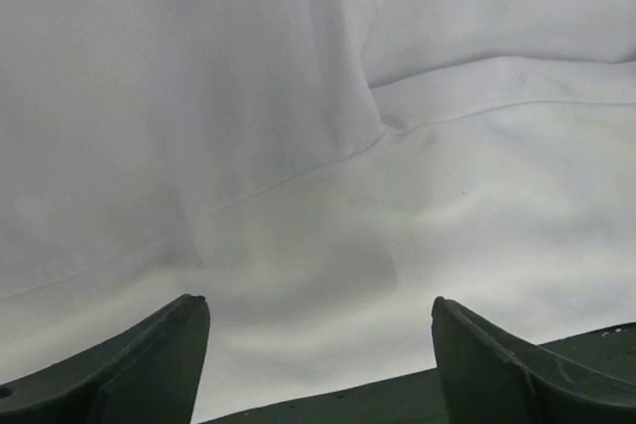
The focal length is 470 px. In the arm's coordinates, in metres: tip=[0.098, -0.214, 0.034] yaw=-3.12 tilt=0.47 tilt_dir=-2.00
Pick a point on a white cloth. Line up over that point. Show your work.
White cloth: pixel (170, 129)
Where the gripper would land: (304, 272)
Error right in the picture: about -0.040 m
Error up in the picture: about 0.053 m
Picture right, in the arm's axes = (cos(yaw), sin(yaw)) = (cos(-3.12), sin(-3.12)) = (-1.000, -0.022)
Picture up, in the arm's axes = (-sin(yaw), cos(yaw)) = (0.022, -1.000)
Move = error right * picture right + error up * picture up = -0.040 * (-1.000, -0.022) + 0.053 * (0.022, -1.000) = (0.041, -0.052) m
Target = tip + move = (0.098, -0.214) + (0.041, -0.052) = (0.139, -0.266) m
Distance to move = sqrt(0.041^2 + (-0.052)^2) = 0.066 m
Lined up to begin with (within 0.02 m)? 0.066 >= 0.02, so no
